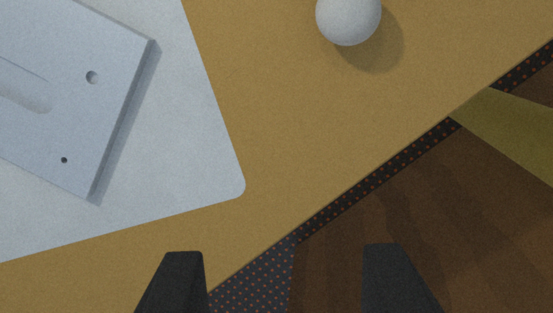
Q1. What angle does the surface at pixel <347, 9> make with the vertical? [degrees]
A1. 84

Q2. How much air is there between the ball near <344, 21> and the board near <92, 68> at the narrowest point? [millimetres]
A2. 120

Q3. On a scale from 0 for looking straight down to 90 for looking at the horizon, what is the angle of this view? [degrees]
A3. 17

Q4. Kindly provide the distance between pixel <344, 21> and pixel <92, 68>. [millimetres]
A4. 187

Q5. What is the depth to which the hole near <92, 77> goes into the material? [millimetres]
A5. 5

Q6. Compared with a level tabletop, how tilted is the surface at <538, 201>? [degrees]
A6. 90

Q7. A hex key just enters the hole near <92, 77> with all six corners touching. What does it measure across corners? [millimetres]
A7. 10

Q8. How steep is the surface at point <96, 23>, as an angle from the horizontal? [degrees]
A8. 0

